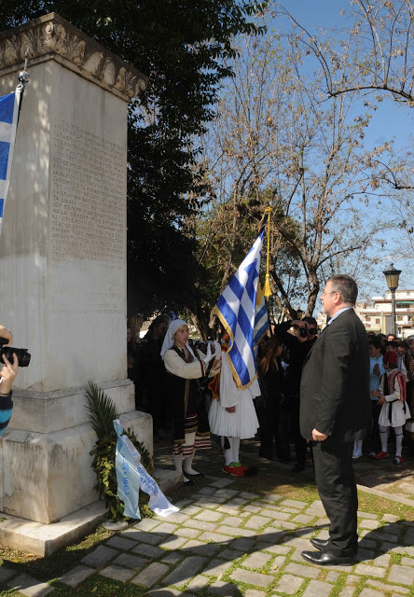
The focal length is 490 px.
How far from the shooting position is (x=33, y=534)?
373 centimetres

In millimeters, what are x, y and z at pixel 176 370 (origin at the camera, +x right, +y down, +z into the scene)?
(-332, 792, 5387)

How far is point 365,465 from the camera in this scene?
679 cm

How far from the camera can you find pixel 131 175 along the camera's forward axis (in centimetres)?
1068

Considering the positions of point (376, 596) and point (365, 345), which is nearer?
point (376, 596)

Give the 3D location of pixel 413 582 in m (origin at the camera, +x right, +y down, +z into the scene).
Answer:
(1.39, 1.91, 3.31)

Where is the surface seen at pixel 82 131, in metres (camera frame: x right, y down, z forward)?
(-1.21, -1.61, 4.76)

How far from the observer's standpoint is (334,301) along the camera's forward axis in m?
3.88

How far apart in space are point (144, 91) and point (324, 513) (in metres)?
8.30

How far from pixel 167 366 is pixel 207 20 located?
5940 millimetres

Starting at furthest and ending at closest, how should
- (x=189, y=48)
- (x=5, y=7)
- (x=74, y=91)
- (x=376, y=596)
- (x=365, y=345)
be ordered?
(x=189, y=48) → (x=5, y=7) → (x=74, y=91) → (x=365, y=345) → (x=376, y=596)

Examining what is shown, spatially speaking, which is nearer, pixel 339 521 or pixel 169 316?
pixel 339 521

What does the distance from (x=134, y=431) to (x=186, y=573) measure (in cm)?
172

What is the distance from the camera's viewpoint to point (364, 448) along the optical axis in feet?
26.1

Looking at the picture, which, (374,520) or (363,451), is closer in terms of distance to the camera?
(374,520)

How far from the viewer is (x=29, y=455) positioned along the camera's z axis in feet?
13.2

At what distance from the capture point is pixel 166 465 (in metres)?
6.21

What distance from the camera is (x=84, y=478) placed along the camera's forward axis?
431 cm

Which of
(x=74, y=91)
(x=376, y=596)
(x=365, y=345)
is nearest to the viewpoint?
(x=376, y=596)

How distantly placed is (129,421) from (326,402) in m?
2.16

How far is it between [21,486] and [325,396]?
101 inches

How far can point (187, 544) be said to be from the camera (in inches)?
151

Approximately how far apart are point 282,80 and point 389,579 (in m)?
15.8
